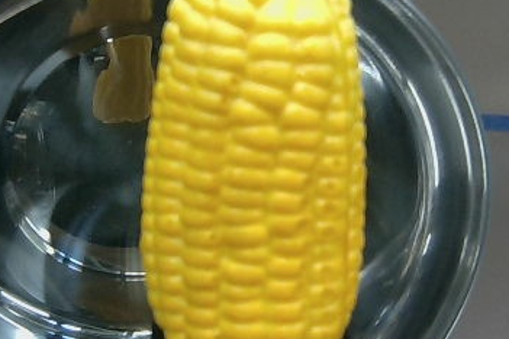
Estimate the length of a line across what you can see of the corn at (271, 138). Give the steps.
True span ≈ 4.4 cm
Opposite edges: (150, 135), (363, 142)
Apparent span = √((363 − 150)² + (142 − 135)²) = 213 px
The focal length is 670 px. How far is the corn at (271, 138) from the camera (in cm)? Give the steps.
Distance = focal length × true span ÷ apparent span = 670 × 4.4 ÷ 213 = 13.8 cm
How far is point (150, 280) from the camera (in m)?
0.149
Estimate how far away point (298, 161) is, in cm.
13.2
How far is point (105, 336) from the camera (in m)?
0.326
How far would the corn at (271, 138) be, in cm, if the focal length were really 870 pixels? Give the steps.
Distance = focal length × true span ÷ apparent span = 870 × 4.4 ÷ 213 = 18.0 cm
